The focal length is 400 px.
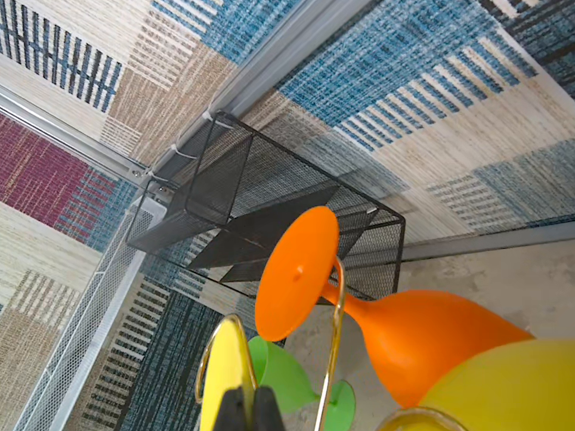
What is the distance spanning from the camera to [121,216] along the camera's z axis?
2.554ft

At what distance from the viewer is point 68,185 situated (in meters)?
0.730

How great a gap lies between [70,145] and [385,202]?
1.899 feet

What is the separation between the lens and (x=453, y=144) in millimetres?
471

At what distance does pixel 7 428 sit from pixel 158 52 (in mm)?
608

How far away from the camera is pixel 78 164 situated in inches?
29.37

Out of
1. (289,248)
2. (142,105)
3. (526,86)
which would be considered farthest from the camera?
(142,105)

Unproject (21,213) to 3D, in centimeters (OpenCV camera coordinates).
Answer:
(-47.8, -0.4, 67.8)

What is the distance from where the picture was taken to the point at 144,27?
426 millimetres

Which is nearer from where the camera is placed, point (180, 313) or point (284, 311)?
point (284, 311)

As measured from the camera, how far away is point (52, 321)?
0.685 meters

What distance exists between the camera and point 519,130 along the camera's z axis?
42.3cm

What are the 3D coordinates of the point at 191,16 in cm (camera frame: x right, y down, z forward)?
(-10.1, -19.4, 39.7)

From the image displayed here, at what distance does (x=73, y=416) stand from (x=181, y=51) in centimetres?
60.5

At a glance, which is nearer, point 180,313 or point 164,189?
point 164,189

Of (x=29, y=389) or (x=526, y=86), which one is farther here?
(x=29, y=389)

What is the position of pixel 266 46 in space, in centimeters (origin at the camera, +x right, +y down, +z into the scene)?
(-2.0, -14.4, 35.4)

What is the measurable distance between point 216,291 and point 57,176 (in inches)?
15.11

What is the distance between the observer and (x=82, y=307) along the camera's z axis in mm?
677

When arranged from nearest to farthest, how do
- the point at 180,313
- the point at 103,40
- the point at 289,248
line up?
the point at 289,248, the point at 103,40, the point at 180,313

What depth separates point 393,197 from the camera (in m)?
0.600

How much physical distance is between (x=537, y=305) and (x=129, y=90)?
1.858ft

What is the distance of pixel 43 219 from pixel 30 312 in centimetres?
15.3
